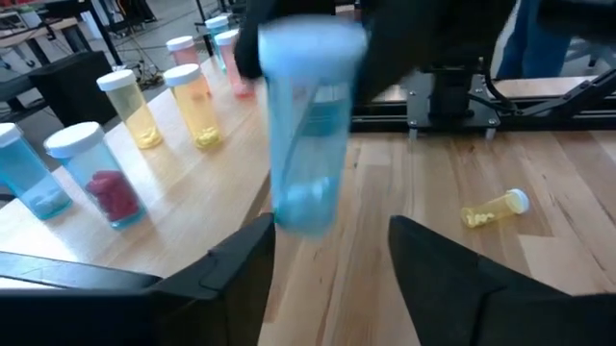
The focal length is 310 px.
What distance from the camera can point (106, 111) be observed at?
9.045ft

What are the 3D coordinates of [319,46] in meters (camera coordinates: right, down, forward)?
(0.002, -0.033, 0.079)

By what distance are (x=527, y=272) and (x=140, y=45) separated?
4.792m

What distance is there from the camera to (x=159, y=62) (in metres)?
3.561

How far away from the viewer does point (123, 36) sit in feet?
13.203

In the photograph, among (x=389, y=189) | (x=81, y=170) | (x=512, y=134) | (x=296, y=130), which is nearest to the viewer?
(x=296, y=130)

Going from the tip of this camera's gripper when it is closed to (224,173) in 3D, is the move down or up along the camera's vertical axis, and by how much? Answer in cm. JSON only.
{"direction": "up", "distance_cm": 2.0}

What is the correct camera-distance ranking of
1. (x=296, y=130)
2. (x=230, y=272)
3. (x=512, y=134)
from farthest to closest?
(x=512, y=134)
(x=296, y=130)
(x=230, y=272)

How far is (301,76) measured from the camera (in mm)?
82

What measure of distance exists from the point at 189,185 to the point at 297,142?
144 mm

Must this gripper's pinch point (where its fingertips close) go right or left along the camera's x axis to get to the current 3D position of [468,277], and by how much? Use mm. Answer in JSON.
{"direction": "right", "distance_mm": 23}

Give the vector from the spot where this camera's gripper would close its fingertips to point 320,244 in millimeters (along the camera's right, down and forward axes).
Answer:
(2, 55, 226)

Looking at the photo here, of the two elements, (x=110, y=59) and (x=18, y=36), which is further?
(x=110, y=59)

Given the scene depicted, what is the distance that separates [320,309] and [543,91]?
0.493 meters

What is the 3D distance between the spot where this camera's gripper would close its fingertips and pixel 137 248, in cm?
12.5

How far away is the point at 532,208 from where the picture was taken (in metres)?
0.329

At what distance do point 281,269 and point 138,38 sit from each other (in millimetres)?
5123

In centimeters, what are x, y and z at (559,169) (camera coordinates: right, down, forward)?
(29.8, -0.7, 36.8)

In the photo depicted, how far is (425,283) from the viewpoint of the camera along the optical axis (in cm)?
8.1

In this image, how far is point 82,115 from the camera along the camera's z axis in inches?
99.72

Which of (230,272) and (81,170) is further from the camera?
(81,170)

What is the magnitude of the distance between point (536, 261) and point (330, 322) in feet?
0.638

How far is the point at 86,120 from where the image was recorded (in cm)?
256.4

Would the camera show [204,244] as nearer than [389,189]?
Yes

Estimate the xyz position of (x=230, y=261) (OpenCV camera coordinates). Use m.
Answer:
(-0.018, 0.019, 0.069)

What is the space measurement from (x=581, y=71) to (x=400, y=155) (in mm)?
2601

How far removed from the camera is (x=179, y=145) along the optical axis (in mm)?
259
